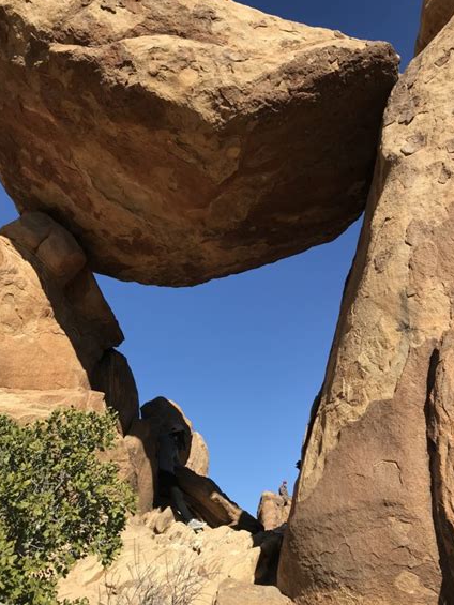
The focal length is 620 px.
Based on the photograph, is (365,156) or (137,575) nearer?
(137,575)

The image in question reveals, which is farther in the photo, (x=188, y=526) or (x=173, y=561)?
(x=188, y=526)

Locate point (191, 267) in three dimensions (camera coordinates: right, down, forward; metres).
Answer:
(-0.73, -0.72, 12.58)

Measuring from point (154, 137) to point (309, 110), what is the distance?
7.68 ft

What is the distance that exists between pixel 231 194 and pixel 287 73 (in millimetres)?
2265

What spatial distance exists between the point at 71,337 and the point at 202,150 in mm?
4443

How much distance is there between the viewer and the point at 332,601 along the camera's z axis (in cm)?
581

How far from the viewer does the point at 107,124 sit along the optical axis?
9493mm

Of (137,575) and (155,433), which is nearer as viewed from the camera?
(137,575)

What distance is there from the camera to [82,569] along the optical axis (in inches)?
306

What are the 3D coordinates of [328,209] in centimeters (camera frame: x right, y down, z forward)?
(184, -169, 1130)

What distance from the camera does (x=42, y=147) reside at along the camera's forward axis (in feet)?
35.3

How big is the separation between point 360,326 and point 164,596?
3.52m

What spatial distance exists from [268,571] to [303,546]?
169 centimetres

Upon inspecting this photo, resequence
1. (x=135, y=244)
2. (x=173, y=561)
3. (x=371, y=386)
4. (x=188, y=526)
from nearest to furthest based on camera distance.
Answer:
1. (x=371, y=386)
2. (x=173, y=561)
3. (x=188, y=526)
4. (x=135, y=244)

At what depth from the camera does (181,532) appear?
9.44 metres

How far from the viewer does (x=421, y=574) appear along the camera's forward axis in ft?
17.9

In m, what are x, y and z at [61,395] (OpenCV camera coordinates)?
(-2.79, 1.57, 10.35)

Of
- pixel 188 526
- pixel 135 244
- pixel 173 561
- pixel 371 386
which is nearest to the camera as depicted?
pixel 371 386

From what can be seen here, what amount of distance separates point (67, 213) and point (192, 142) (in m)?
3.72

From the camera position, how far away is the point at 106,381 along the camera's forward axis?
12.6 meters

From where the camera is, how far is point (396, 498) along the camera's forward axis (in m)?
5.81

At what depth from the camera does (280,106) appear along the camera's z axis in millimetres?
8820
